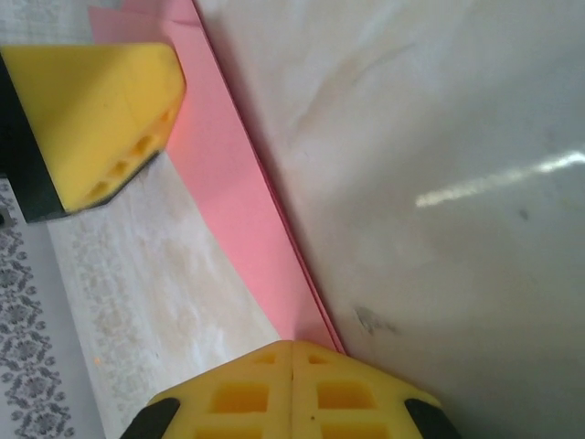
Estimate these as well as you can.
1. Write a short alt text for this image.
Yellow gripper fingers beside a pink paper-like strip on a pale, marbled surface.
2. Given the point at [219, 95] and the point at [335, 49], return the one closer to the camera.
the point at [335, 49]
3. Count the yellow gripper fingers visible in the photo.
Two yellow fingers
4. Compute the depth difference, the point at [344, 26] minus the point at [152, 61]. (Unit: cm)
about -3.9 centimeters
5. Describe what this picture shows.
A close-up view from a gripper shows its yellow and black fingers near a pink, folded paper-like strip lying on a shiny, marbled surface, with a grey floral pattern at the left edge.
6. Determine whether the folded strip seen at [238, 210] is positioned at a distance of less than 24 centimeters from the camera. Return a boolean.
true
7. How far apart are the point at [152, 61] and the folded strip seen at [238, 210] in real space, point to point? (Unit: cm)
about 5.1 centimeters
